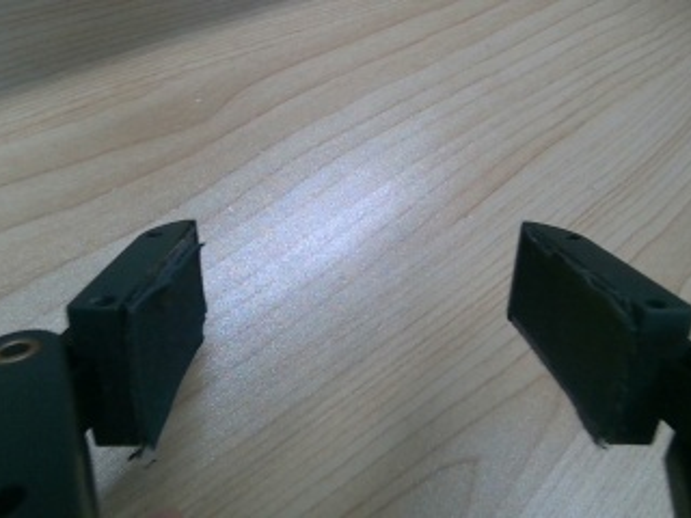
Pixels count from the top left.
I need to know: is point <439, 212> over 4 inches from the camera? Answer in JSON. Answer: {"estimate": true}
What's the camera depth reading for point <85, 402> (inches)? Round it. Answer in JSON. Answer: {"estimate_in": 3}
Which object, point <76, 311> or point <119, 137>, has more distance to the camera? Answer in JSON. Answer: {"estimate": "point <119, 137>"}
